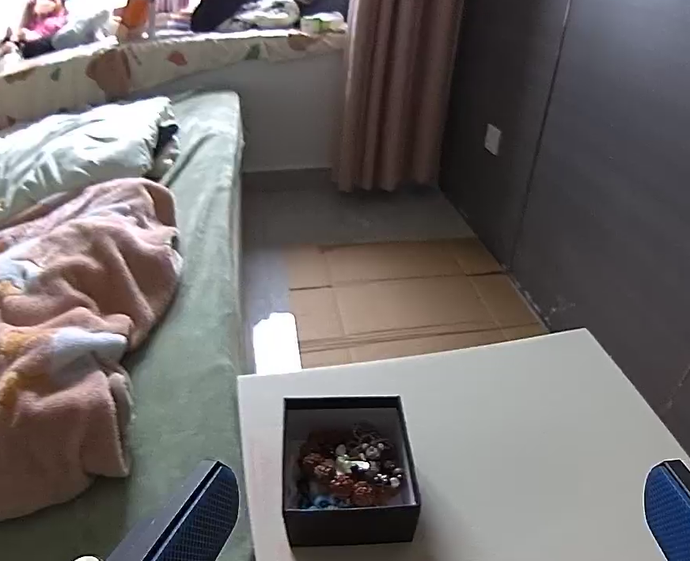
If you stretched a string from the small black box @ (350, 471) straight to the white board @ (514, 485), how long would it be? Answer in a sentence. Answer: The segment joining the small black box @ (350, 471) and the white board @ (514, 485) has a length of 15.1 cm.
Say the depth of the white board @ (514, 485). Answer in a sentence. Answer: The camera sees the white board @ (514, 485) at a depth of 38.7 cm.
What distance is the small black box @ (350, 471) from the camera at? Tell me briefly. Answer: The depth of the small black box @ (350, 471) is 36.4 cm.
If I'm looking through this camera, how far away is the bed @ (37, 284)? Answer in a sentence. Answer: From where the picture was taken, the bed @ (37, 284) is about 49.4 cm away.
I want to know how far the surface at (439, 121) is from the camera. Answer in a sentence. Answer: By my estimate, the surface at (439, 121) is 177.1 cm from the camera.
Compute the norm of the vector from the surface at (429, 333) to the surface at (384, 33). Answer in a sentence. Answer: Taking depth into account, the surface at (429, 333) and the surface at (384, 33) are 103.0 cm apart.
